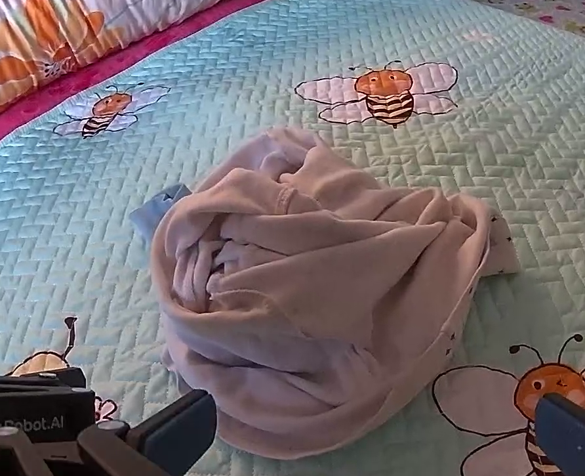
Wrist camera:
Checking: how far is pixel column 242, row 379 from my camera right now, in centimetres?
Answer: 27.2 cm
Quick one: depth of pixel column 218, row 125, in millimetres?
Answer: 511 mm
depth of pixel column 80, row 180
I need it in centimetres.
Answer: 48.2 cm
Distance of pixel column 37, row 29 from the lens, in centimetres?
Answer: 50.2 cm
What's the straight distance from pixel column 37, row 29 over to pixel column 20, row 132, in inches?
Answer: 5.0 in
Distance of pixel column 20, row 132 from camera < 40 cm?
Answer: nope
